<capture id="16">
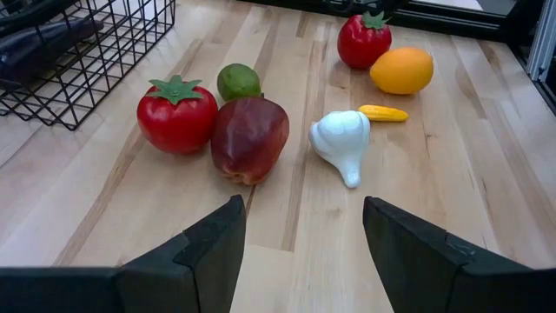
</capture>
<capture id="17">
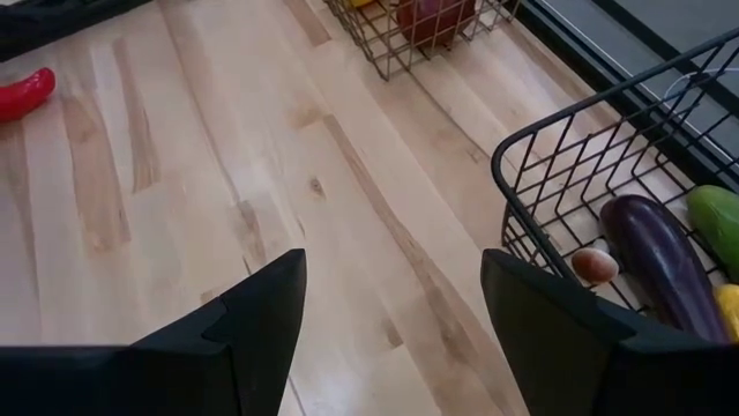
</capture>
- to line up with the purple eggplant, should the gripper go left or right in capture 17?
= right
